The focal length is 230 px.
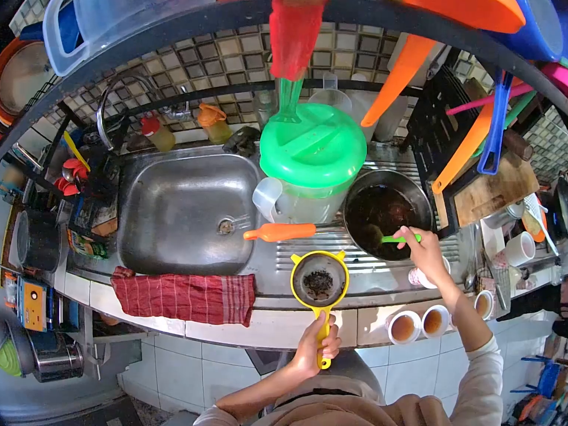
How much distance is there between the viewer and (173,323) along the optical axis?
1.525 feet

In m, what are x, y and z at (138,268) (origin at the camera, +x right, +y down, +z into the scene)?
(-0.518, 0.195, 0.675)

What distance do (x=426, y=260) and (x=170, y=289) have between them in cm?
55.7

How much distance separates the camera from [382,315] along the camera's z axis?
17.23 inches

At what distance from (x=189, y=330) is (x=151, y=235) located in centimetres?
40.3

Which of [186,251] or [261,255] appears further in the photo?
[186,251]

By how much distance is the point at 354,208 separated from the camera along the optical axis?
49.1 cm

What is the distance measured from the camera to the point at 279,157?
30.2cm

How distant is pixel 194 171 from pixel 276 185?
548 millimetres

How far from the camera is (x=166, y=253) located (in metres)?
0.697

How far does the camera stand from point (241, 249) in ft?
2.156

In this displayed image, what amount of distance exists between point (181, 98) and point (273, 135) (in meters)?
0.408

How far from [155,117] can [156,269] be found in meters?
0.504

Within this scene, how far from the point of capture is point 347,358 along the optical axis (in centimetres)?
57.0

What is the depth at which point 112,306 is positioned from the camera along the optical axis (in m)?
0.478

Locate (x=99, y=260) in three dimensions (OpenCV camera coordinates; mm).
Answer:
(-620, 157, 565)

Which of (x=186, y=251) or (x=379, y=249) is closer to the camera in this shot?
(x=379, y=249)

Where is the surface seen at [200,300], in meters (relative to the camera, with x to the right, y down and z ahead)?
(-0.196, 0.202, 0.481)

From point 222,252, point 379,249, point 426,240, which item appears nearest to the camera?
point 426,240

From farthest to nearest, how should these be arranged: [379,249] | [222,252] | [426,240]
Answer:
[222,252]
[379,249]
[426,240]

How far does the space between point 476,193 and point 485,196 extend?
0.073 ft

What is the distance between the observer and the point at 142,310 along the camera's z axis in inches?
18.89
